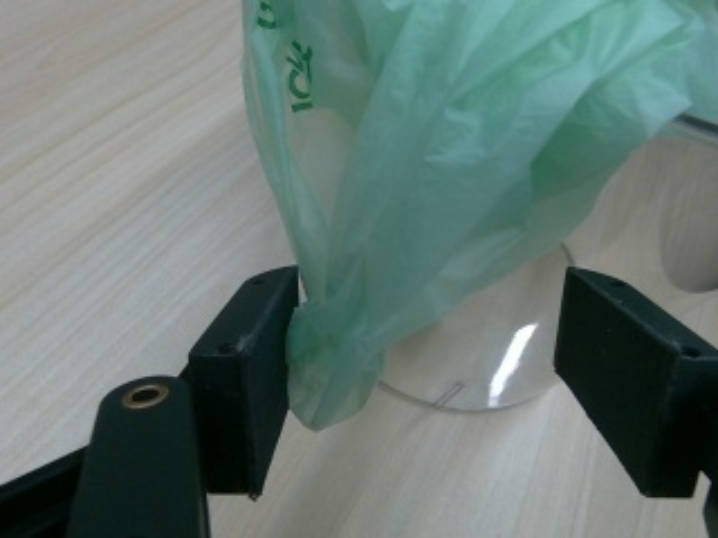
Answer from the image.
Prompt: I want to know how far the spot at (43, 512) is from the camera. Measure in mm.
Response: about 65 mm

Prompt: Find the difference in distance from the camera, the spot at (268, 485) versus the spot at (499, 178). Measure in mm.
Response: about 106 mm

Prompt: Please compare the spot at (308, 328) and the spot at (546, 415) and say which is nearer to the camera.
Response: the spot at (308, 328)

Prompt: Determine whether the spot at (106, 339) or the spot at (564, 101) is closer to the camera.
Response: the spot at (564, 101)

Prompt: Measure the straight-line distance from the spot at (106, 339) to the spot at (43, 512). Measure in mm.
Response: about 145 mm

